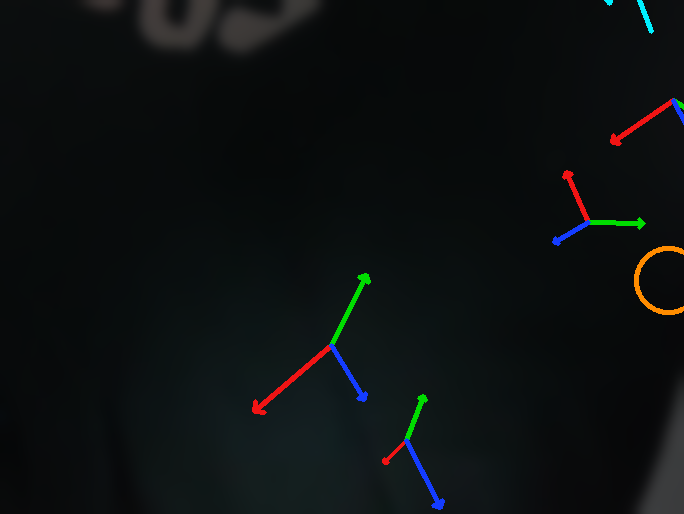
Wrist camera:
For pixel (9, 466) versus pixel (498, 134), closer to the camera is pixel (498, 134).
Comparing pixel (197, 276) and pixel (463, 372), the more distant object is pixel (197, 276).
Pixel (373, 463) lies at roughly 21.6 cm from the camera.
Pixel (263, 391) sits 23.2 cm from the camera.
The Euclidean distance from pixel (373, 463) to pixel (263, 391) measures 3.9 cm.
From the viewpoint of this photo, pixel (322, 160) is 23.9 cm away.
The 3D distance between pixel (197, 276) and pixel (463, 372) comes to 8.9 cm.
